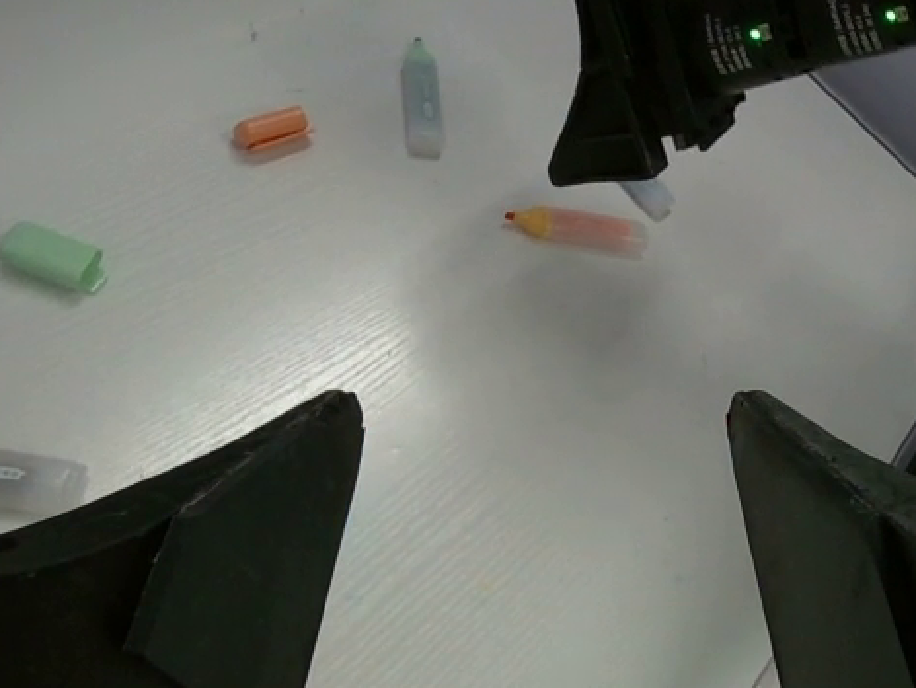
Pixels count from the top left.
Hauling the green cap located at [41, 252] over to the orange cap located at [283, 125], which side of the green cap located at [41, 252] is the trailing side, right or left?
A: left
B: right
Answer: A
If a laser dot intended for the orange cap located at [283, 125] fell on the green cap located at [41, 252], would the dot be off to the right or left of where it should be?
A: left
B: right
Answer: A
